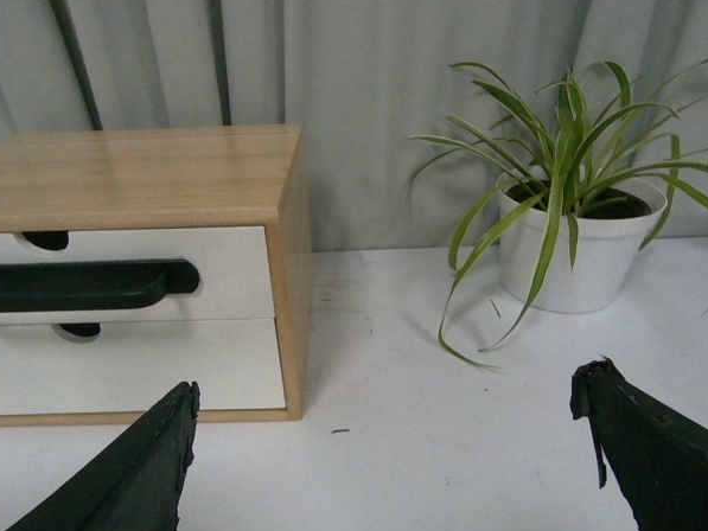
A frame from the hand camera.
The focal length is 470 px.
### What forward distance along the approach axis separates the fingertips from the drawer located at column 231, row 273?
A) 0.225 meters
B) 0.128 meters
A) 0.225 meters

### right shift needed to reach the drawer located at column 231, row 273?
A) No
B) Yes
A) No

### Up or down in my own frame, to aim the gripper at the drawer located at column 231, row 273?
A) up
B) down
B) down

